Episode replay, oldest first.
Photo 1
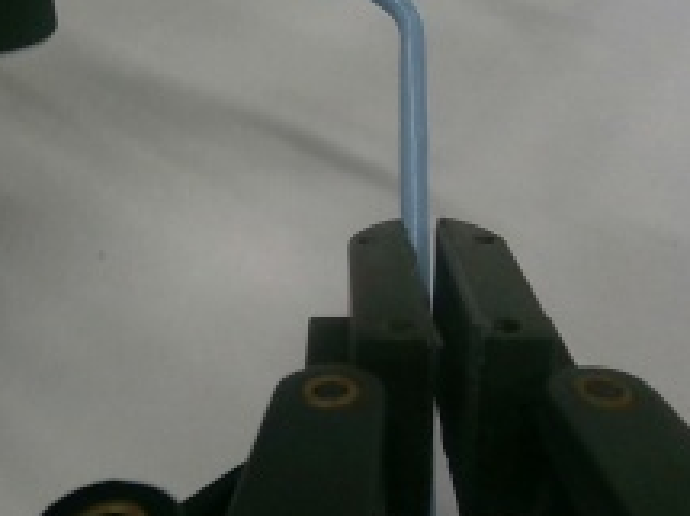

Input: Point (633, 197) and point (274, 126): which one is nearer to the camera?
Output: point (633, 197)
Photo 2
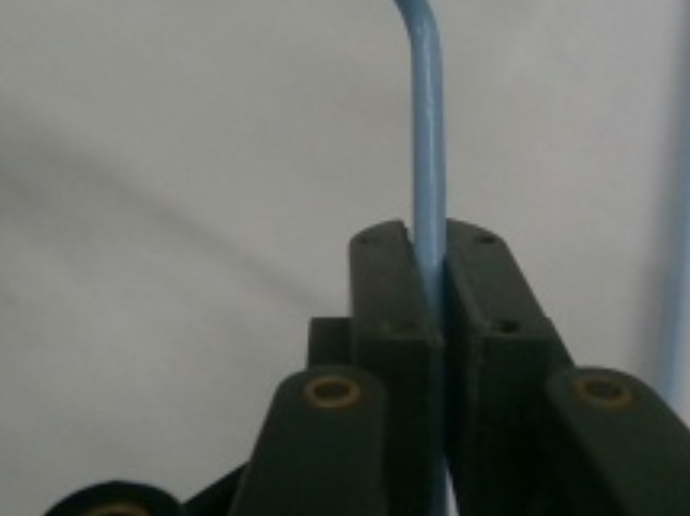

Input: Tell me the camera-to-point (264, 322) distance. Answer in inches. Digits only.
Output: 6.8
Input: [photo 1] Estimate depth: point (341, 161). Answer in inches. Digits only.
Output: 6.7
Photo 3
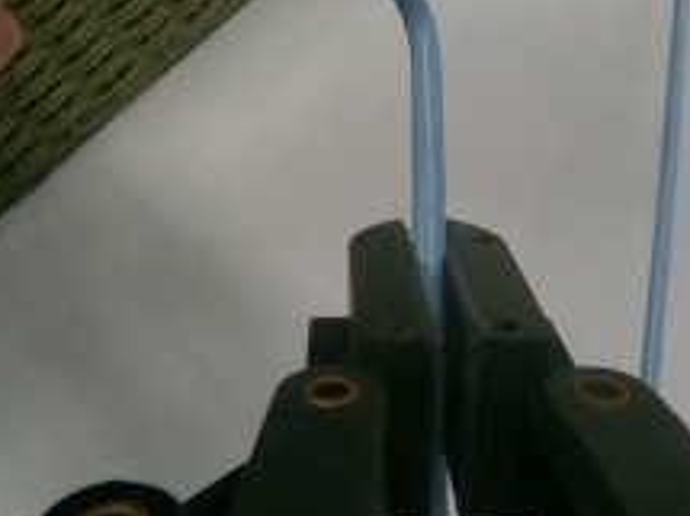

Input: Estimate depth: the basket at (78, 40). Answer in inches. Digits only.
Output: 11.8
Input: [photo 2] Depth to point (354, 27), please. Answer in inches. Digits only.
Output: 8.0
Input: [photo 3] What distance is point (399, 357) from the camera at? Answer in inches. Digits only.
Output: 3.0
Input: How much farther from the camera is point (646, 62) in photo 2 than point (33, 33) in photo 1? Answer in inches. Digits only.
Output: 3.9
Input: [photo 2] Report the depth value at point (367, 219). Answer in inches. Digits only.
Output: 7.1
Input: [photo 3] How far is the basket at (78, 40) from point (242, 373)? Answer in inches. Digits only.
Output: 6.4
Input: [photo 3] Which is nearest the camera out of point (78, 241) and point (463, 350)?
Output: point (463, 350)
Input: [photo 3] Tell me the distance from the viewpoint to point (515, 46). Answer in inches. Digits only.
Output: 10.8
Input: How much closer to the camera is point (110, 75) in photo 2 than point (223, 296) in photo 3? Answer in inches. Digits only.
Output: 2.5
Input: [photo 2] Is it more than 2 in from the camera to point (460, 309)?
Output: yes
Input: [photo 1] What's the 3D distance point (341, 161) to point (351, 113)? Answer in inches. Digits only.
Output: 0.5
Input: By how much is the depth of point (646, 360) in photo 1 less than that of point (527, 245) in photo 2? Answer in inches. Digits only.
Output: 1.5
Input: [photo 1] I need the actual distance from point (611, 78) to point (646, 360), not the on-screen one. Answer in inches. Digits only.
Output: 2.6
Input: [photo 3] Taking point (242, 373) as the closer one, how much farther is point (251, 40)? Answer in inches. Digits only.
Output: 2.9
